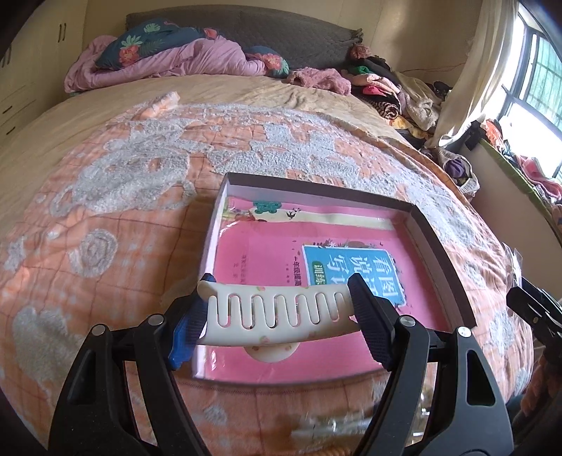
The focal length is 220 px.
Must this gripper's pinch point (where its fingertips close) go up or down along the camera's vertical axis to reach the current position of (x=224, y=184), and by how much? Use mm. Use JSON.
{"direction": "up", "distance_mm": 81}

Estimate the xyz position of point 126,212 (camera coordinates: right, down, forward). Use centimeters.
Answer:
(-18.4, -1.4, 21.2)

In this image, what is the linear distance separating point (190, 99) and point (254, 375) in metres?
0.751

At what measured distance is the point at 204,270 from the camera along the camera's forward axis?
166 mm

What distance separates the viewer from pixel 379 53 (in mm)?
1481

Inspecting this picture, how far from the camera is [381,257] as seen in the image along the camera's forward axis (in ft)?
0.837

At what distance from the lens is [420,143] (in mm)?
1360

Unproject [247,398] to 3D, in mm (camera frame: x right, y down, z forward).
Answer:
(-25, 135, 125)

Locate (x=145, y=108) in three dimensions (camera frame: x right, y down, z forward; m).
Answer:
(-0.356, -0.305, 0.432)

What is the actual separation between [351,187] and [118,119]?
59.2cm

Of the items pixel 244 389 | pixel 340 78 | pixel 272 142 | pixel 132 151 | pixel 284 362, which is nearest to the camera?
pixel 244 389

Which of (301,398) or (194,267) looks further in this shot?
(194,267)

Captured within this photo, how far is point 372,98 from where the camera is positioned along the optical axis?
4.169 ft

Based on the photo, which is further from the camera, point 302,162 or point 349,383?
point 302,162

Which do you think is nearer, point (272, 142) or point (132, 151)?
point (132, 151)

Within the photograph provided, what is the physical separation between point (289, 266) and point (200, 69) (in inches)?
50.30

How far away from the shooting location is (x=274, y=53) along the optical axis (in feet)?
3.498

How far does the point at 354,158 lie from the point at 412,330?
46.8 cm

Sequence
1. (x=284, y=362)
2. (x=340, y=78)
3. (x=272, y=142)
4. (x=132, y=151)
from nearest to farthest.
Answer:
1. (x=284, y=362)
2. (x=132, y=151)
3. (x=272, y=142)
4. (x=340, y=78)

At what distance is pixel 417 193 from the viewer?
427 millimetres

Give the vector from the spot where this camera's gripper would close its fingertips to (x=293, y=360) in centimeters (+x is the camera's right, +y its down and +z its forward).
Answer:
(1.1, 7.9, 2.3)

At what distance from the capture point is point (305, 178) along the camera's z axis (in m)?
0.352

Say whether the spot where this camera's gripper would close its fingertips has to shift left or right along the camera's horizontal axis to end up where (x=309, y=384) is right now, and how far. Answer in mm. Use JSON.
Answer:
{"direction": "right", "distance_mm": 25}

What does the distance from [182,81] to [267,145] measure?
0.812m

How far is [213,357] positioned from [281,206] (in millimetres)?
201

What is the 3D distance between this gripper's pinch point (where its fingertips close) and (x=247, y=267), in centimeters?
8.7

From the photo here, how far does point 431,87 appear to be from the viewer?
132.8 cm
